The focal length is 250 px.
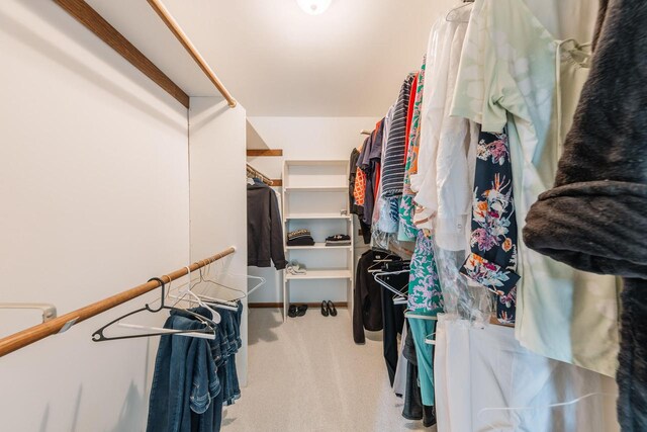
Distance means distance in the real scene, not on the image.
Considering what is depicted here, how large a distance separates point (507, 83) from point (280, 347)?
2.19m

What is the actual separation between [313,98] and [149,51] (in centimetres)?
148

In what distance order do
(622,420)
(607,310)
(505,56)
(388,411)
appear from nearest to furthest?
(622,420), (607,310), (505,56), (388,411)

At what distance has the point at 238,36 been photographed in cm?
151

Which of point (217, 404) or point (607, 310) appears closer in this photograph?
point (607, 310)

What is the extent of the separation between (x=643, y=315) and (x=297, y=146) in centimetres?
273

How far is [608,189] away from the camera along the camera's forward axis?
0.29m

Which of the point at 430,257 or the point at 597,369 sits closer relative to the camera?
the point at 597,369

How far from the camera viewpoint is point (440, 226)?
2.43 ft

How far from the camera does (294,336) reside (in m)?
2.21

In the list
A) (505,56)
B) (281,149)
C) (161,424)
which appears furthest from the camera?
(281,149)

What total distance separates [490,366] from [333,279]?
7.33 ft

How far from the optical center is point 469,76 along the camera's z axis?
611 millimetres

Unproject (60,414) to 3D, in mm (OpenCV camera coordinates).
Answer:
(-823, 619, 767)

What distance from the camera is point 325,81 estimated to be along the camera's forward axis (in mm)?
2047

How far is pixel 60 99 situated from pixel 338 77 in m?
1.72

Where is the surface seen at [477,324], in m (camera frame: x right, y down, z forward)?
(0.48, 0.34, 0.76)

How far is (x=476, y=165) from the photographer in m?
0.62

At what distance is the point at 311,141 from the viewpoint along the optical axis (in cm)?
279

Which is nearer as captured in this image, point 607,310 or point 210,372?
point 607,310

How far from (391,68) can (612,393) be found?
1994 mm

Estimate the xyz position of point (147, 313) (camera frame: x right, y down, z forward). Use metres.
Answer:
(-0.83, 0.45, 1.15)

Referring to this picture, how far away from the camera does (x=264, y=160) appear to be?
2779 millimetres
